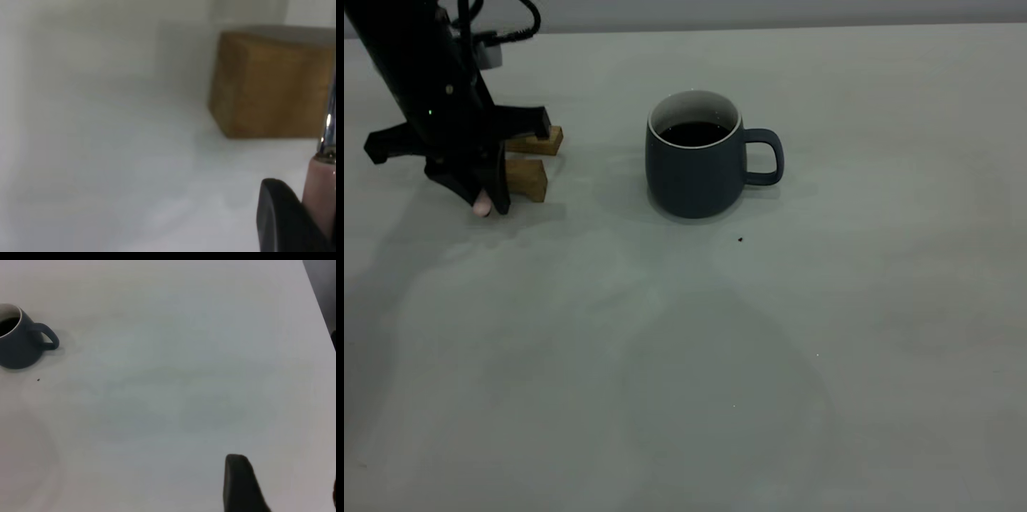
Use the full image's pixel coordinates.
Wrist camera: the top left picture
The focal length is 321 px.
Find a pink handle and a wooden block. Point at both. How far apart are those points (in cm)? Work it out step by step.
Pink handle: at (321, 194), depth ≈ 9.7 cm
Wooden block: at (267, 84), depth ≈ 11.4 cm
Offset across the image ≈ 3.7 cm
Depth offset = 11.4 - 9.7 = 1.7 cm
Total distance = √(offset across the image² + depth offset²) = √(3.7² + 1.7²) = 4.1 cm
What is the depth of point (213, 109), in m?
0.138
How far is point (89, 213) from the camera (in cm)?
16.0
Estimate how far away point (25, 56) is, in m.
0.123
